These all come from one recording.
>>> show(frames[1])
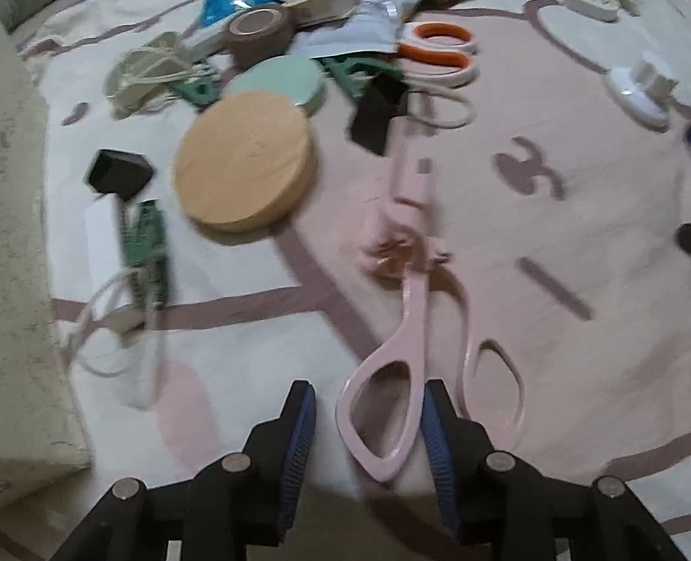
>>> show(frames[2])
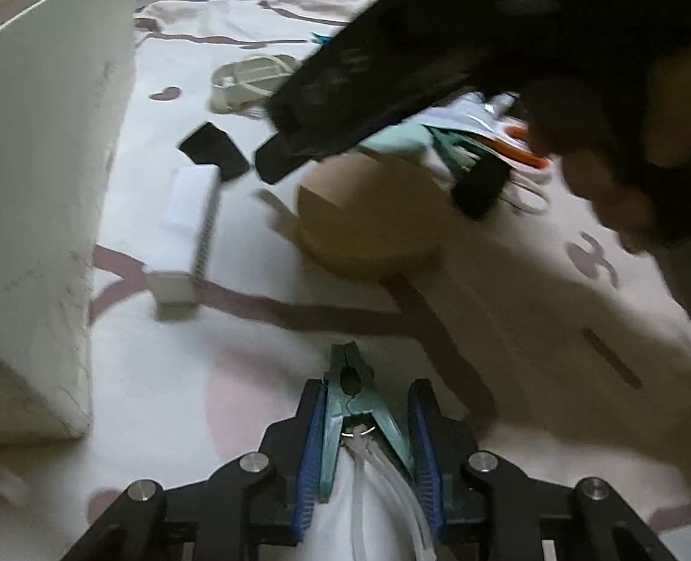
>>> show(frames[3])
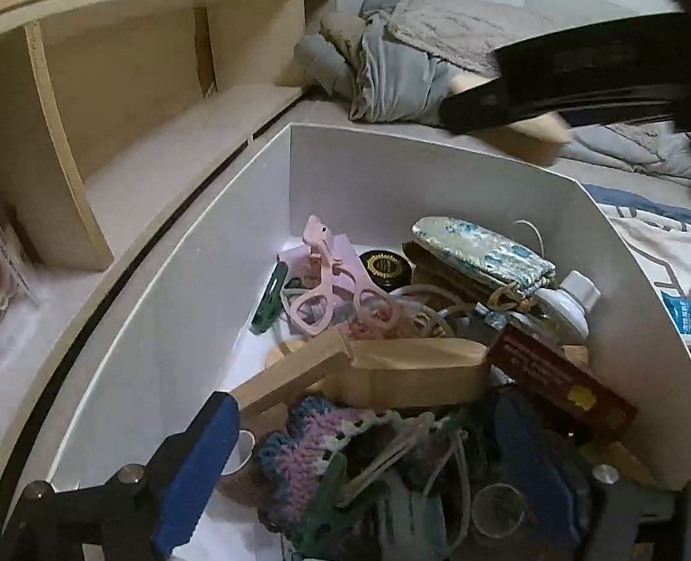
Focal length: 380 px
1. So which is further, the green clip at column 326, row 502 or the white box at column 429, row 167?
Of the two, the green clip at column 326, row 502 and the white box at column 429, row 167, the farther is the white box.
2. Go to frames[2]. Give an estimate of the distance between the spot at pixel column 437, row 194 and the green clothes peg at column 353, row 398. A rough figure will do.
Measured in 3D, the distance from the spot at pixel column 437, row 194 to the green clothes peg at column 353, row 398 is 9 cm.
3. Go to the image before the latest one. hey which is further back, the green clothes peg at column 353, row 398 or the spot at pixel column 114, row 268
Of the green clothes peg at column 353, row 398 and the spot at pixel column 114, row 268, the one farther from the camera is the spot at pixel column 114, row 268.
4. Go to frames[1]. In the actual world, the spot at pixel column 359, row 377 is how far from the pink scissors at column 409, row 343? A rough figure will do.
Measured point to point, the spot at pixel column 359, row 377 and the pink scissors at column 409, row 343 are 2 cm apart.
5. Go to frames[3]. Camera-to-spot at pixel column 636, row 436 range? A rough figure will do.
The spot at pixel column 636, row 436 sits 15 cm from the camera.
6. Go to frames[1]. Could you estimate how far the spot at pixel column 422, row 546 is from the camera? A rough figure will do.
The distance between the lens and the spot at pixel column 422, row 546 is 10 cm.
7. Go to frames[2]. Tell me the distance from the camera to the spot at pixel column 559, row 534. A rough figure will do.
From the lens, the spot at pixel column 559, row 534 is about 6 cm away.
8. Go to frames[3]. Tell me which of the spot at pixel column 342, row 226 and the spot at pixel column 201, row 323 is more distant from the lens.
Depth comparison of the spot at pixel column 342, row 226 and the spot at pixel column 201, row 323: the farther is the spot at pixel column 342, row 226.
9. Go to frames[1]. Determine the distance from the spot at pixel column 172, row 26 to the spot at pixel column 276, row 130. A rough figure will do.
From the spot at pixel column 172, row 26 to the spot at pixel column 276, row 130 it is 19 cm.
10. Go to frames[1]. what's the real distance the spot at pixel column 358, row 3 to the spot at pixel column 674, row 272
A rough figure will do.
Measured point to point, the spot at pixel column 358, row 3 and the spot at pixel column 674, row 272 are 21 cm apart.
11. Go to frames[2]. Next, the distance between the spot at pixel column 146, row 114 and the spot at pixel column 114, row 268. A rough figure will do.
From the spot at pixel column 146, row 114 to the spot at pixel column 114, row 268 it is 13 cm.
